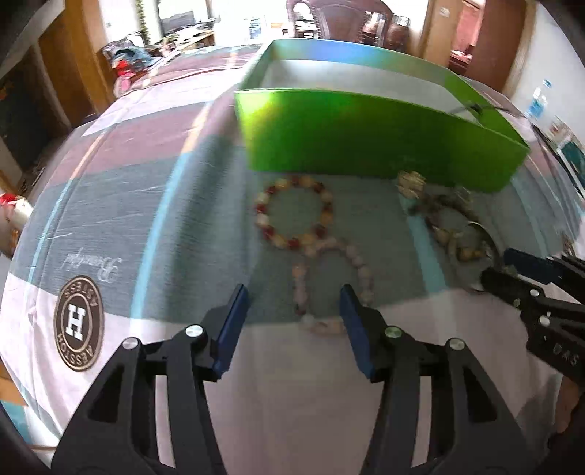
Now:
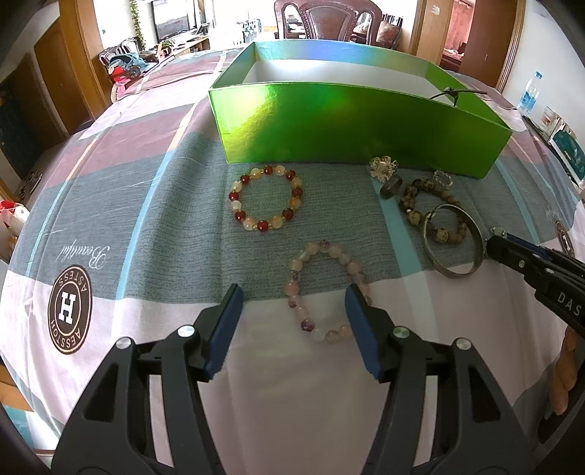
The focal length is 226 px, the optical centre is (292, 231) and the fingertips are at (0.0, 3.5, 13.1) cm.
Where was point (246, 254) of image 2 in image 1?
[277, 274]
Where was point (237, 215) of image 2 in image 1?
[264, 230]
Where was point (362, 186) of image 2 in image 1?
[390, 202]
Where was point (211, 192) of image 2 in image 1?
[233, 202]
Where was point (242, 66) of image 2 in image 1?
[261, 65]
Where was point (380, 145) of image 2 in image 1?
[404, 159]
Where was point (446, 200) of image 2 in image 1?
[467, 216]
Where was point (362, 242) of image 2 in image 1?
[390, 261]
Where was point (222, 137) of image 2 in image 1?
[247, 143]
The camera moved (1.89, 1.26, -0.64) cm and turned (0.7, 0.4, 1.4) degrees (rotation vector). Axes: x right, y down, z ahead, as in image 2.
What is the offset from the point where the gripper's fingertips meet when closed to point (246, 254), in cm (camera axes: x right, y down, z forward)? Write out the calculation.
In image 1: (277, 274)
Lens distortion: small
Without the rotation = (277, 274) rotated by (-0.7, -0.4, -1.4) degrees = (276, 277)
Disparity in x = 276 - 246 = 30 px
Pixels from centre = 276 - 292 = -16 px
Depth = (focal length * move right - pixels from centre * move ahead) / disparity = (226 * 1.89 - (-16) * (-0.64)) / 30 = (427.14 - 10.24) / 30 = 416.9 / 30 = 13.9 cm
Right of the camera = (x - centre x) * depth / focal length = (246 - 292) * 13.9 / 226 = -2.8 cm
Down from the camera = (y - centre y) * depth / focal length = (254 - 231) * 13.9 / 226 = 1.4 cm
From the fingertips = (right, down, depth) - fingertips = (-2.8, 1.4, 13.9) - (0.0, 3.5, 13.1) = (-2.8, -2.1, 0.8) cm
Would closing now pinch that exact spot? maybe
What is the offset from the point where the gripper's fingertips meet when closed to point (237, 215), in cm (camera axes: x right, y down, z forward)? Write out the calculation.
In image 1: (264, 230)
Lens distortion: too large to triangulate
Depth by eye: about 15.1 cm
Right of the camera = (x - centre x) * depth / focal length = (237 - 292) * 15.1 / 226 = -3.7 cm
Down from the camera = (y - centre y) * depth / focal length = (215 - 231) * 15.1 / 226 = -1.1 cm
From the fingertips = (right, down, depth) - fingertips = (-3.7, -1.1, 15.1) - (0.0, 3.5, 13.1) = (-3.7, -4.6, 2.0) cm
Would closing now pinch that exact spot? no
